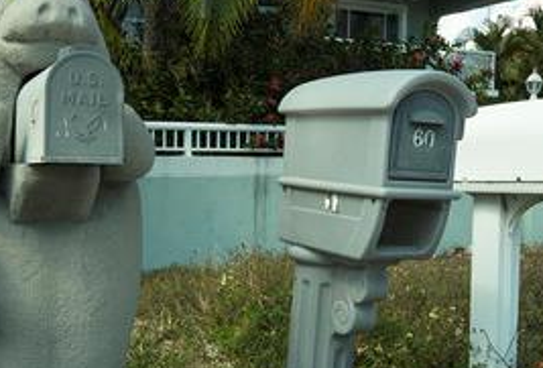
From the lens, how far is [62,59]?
1.85 m

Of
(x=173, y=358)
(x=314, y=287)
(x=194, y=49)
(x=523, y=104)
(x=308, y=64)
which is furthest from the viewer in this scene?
(x=308, y=64)

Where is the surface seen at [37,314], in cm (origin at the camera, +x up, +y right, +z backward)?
(-35, -63, -204)

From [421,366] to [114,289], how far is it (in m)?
1.59

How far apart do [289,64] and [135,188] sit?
5808 millimetres

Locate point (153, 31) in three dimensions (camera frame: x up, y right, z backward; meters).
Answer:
(1.27, -0.99, -6.51)

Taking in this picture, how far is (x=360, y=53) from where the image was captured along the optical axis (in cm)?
869

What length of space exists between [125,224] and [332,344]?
770 millimetres

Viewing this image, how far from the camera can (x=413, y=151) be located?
220cm

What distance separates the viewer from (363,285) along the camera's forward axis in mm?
2362

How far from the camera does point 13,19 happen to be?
202cm

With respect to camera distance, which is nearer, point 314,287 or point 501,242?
point 314,287

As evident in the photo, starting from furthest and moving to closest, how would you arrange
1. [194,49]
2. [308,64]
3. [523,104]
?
1. [308,64]
2. [194,49]
3. [523,104]

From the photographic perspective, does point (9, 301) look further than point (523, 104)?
No

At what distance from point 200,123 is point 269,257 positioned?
174cm

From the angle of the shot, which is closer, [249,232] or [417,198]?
[417,198]

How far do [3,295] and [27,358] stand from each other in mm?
189

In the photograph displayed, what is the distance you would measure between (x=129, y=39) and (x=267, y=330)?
3.60 m

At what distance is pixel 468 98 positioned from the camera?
2.28 meters

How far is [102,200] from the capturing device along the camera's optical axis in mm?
2171

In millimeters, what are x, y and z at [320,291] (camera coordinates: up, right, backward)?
(-340, 150, -2452)

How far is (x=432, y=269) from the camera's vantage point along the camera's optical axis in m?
5.27

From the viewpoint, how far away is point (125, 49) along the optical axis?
570 centimetres
